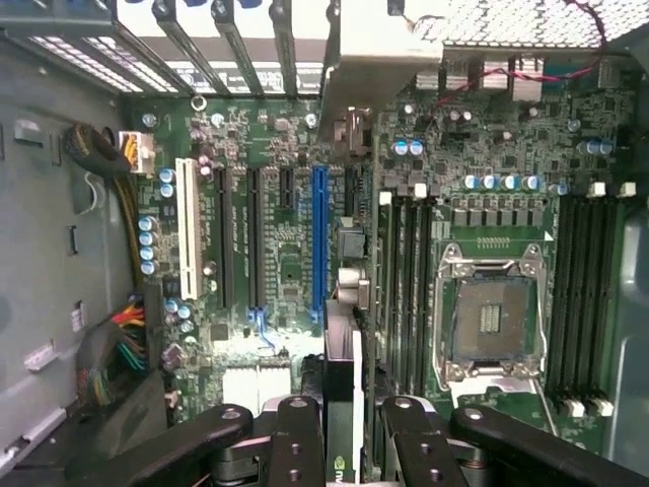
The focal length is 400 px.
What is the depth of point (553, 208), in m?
0.263
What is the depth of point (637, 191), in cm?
25.5
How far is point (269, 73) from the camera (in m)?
0.202
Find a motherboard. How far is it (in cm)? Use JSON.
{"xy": [477, 203], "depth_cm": 26.0}
